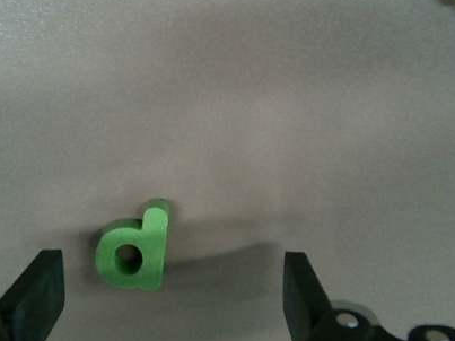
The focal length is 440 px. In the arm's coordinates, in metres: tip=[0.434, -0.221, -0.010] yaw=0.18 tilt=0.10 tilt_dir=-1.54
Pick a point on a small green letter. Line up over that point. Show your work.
Small green letter: pixel (142, 236)
Spot straight below the gripper: (172, 282)
Gap right in the picture ~ -0.009 m
Gap up in the picture ~ 0.023 m
Picture right, in the arm's axes = (cos(yaw), sin(yaw)) = (cos(0.18), sin(0.18)) = (0.984, 0.179)
Picture up, in the arm's axes = (-sin(yaw), cos(yaw)) = (-0.179, 0.984)
Move = gap right * picture right + gap up * picture up = -0.009 * (0.984, 0.179) + 0.023 * (-0.179, 0.984) = (-0.013, 0.021) m
New position = tip + move = (0.434, -0.221) + (-0.013, 0.021) = (0.421, -0.200) m
Distance to move = sqrt((-0.013)**2 + 0.021**2) = 0.025 m
Already lined up (within 0.02 m)? 0.025 >= 0.02, so no
